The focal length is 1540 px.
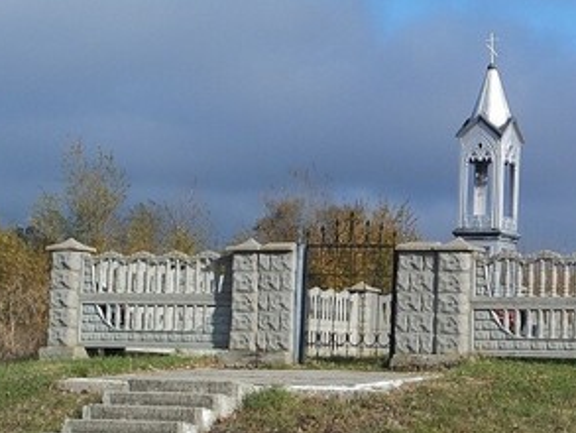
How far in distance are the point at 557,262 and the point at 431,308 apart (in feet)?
6.45

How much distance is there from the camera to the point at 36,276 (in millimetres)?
36441

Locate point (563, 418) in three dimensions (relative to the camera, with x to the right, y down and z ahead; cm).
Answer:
(316, 232, 1766)

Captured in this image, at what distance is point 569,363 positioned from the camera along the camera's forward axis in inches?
870

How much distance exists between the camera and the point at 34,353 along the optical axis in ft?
94.7

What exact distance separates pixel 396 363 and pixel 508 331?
1724 millimetres

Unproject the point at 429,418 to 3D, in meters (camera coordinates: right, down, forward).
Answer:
(1.61, 2.29, 17.52)

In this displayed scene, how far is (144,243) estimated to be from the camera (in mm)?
42916

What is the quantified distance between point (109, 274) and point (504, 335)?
703 centimetres

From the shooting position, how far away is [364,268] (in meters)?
31.8

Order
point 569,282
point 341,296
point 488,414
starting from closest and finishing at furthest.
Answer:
point 488,414, point 569,282, point 341,296

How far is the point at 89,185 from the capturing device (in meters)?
44.2

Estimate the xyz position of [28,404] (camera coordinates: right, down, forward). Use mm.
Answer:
(-3202, 2317, 19380)

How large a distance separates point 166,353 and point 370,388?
6930 millimetres

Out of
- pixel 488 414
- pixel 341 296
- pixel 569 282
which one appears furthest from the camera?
pixel 341 296

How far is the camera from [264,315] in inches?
945

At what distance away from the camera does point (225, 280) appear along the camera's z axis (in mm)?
24560

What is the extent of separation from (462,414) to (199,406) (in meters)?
3.03

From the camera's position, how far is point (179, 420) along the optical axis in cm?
1748

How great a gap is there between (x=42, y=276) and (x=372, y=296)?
10761 mm

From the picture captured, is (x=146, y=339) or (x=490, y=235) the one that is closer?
(x=146, y=339)

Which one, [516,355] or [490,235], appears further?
[490,235]
